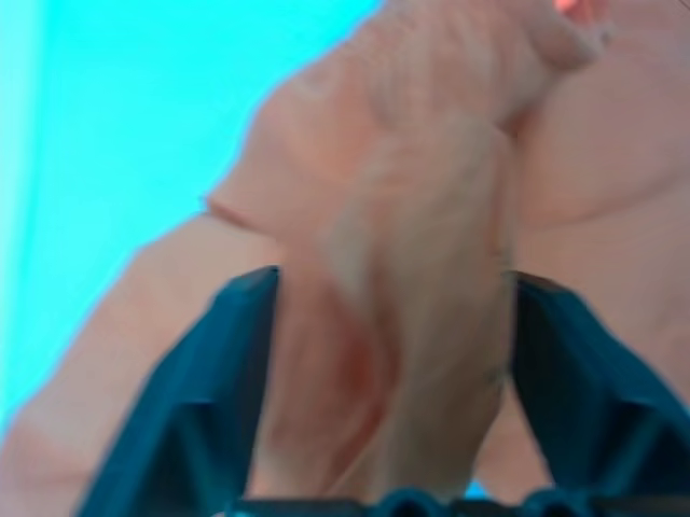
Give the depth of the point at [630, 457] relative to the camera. 2.6 inches
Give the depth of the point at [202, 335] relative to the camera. 2.8 inches
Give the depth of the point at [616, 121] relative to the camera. 7.0 inches
